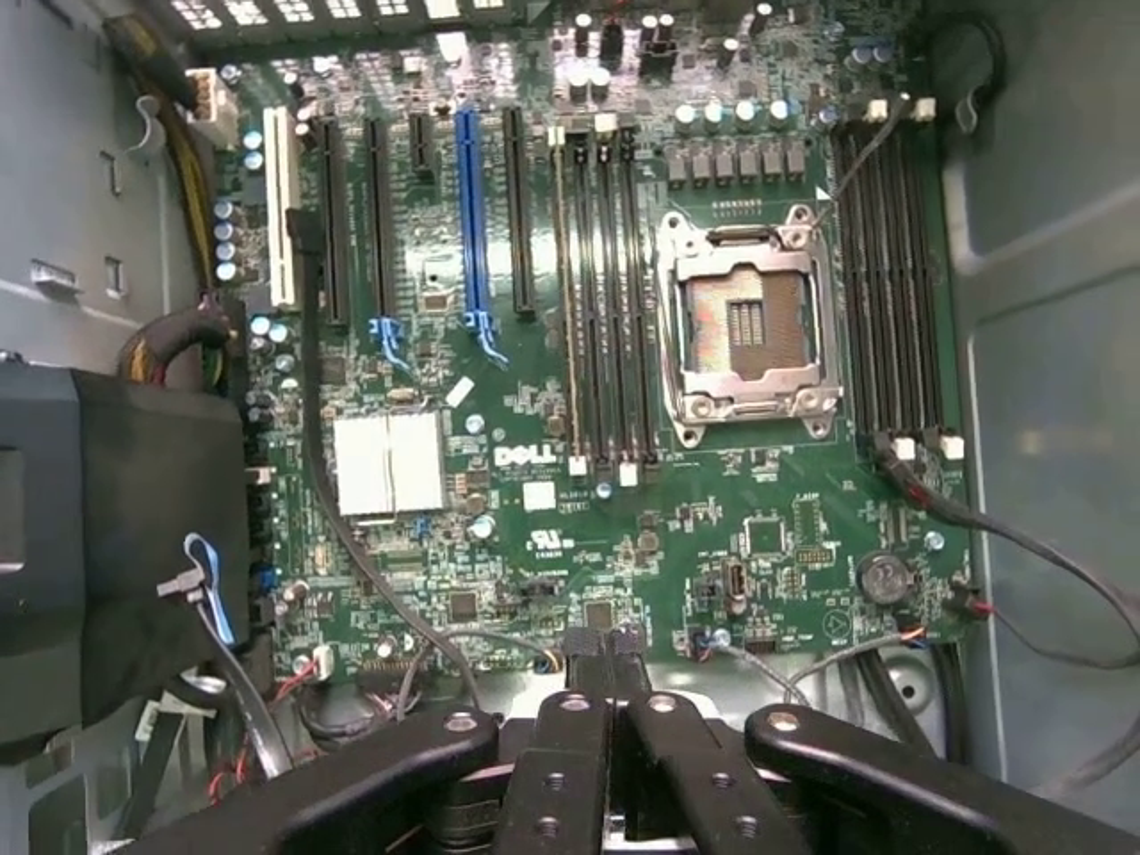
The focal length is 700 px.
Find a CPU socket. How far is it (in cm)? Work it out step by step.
Location: (745, 312)
Endpoints: (742, 226), (753, 418)
Size in pixels = √((753 - 742)² + (418 - 226)²) = 192 px
Physical size ≈ 8.3 cm
Depth = focal length · physical size / size in pixels = 700 · 8.3 / 192 = 30.3 cm
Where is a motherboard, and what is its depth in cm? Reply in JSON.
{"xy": [627, 330], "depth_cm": 30.5}
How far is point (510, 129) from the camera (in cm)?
30.3
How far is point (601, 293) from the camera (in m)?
0.306
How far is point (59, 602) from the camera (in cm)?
18.4
